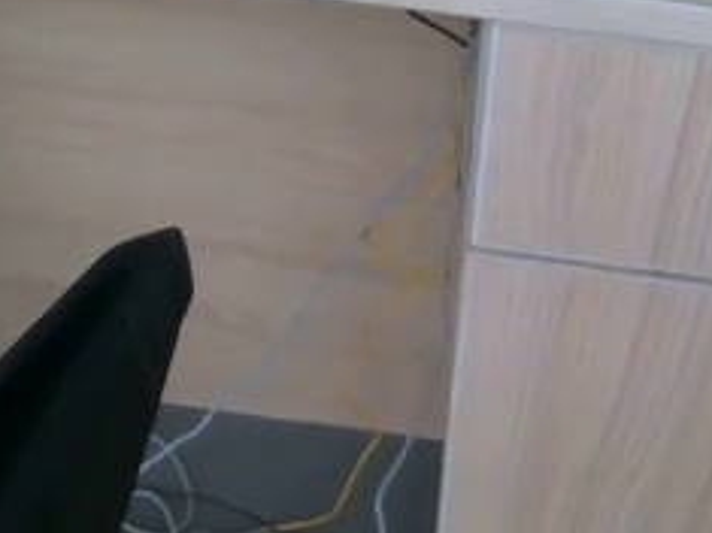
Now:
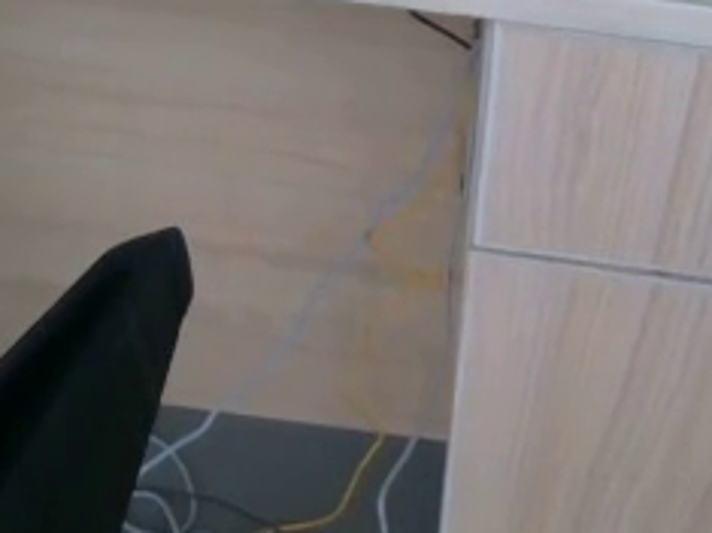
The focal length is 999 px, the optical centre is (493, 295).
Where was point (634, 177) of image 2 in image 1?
[632, 177]
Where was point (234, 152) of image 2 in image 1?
[231, 151]
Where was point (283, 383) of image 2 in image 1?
[280, 381]
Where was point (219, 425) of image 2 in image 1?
[217, 424]
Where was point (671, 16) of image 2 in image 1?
[669, 16]
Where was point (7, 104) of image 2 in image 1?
[3, 102]
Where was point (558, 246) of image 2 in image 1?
[556, 246]
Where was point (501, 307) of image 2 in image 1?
[498, 307]
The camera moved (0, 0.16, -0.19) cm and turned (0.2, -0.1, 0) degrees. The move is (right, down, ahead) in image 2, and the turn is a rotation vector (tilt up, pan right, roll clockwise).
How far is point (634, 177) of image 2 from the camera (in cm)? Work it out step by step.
Match in image 1: (632, 177)
Lens distortion: small
With the camera's turn undone = (632, 177) rotated by (-0.2, 0.1, 0) degrees = (634, 181)
Shift in y = 181 - 177 = 4 px, too small to triangulate
Depth ≈ 44.8 cm
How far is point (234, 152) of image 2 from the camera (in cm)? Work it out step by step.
Match in image 1: (231, 151)
Lens distortion: small
With the camera's turn undone = (231, 151) rotated by (-0.2, 0.1, 0) degrees = (233, 155)
Shift in y = 155 - 152 = 3 px, too small to triangulate
Depth ≈ 102.3 cm
